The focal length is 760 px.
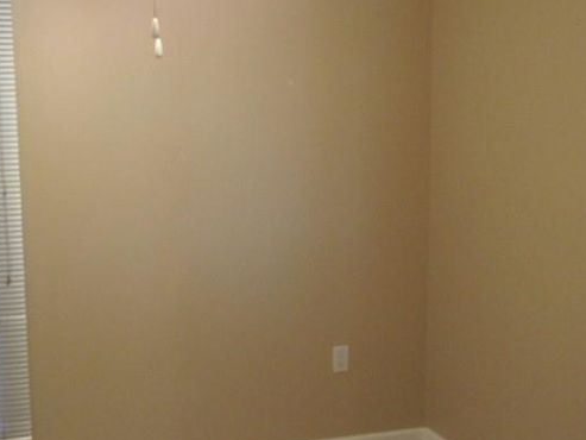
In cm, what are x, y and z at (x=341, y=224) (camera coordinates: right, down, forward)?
(20, 2, 319)

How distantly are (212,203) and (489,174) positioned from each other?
1049 mm

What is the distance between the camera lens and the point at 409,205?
129 inches

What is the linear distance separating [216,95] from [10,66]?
0.78 m

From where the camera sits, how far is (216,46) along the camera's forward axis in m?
2.91

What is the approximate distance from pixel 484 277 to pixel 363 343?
23.9 inches

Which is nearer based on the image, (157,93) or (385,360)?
(157,93)

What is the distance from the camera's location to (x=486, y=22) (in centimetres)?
289

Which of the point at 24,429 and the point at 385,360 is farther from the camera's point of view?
the point at 385,360

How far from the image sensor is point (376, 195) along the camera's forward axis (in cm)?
322

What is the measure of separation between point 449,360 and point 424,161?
0.84 m

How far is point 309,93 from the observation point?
10.0ft

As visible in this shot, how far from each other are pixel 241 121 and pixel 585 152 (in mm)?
1224

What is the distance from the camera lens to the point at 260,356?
3.14 m

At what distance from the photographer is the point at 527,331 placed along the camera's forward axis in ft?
9.12

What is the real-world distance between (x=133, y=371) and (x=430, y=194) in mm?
1436

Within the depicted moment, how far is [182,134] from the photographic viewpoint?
9.53ft

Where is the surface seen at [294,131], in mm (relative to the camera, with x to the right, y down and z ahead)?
(1, -354, 3058)

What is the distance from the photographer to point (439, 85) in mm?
3191

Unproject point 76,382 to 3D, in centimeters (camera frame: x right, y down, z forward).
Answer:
(-84, 63, 288)
